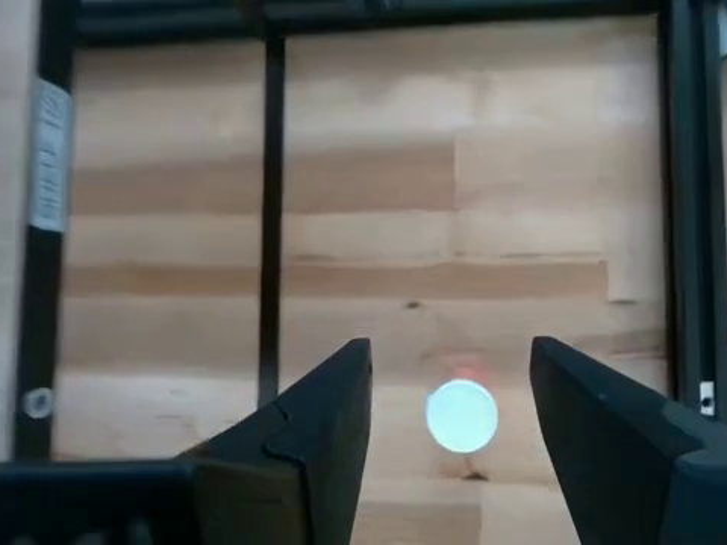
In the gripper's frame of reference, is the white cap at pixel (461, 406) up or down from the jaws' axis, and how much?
56 millimetres down

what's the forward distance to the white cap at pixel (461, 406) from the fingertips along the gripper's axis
60 millimetres

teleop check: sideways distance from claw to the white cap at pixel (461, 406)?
7 millimetres to the right

